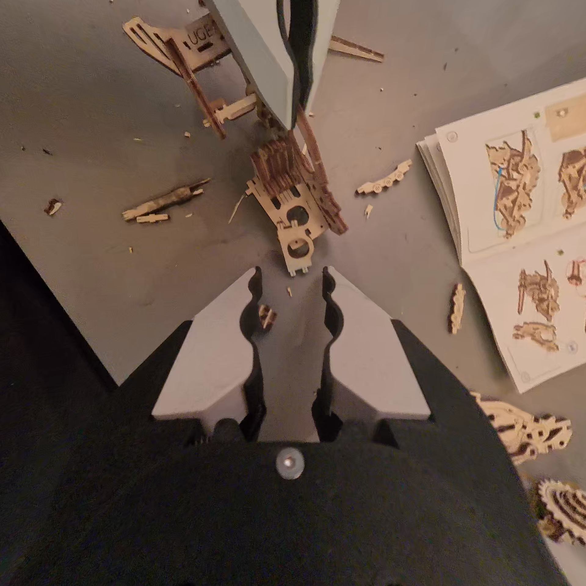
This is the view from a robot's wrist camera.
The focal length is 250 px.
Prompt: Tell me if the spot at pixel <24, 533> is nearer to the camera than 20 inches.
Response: Yes

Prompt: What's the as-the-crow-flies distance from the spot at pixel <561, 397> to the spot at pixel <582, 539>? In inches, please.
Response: About 3.0 inches

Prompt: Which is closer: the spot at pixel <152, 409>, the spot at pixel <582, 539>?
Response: The spot at pixel <152, 409>

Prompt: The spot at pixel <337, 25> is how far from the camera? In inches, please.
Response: About 6.5 inches

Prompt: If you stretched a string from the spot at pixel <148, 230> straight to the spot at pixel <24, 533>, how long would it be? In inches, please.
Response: About 8.4 inches

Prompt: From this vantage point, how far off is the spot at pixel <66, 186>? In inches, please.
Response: About 6.0 inches

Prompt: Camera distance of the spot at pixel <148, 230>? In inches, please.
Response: About 6.1 inches

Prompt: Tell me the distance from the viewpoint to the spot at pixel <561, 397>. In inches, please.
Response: About 6.6 inches

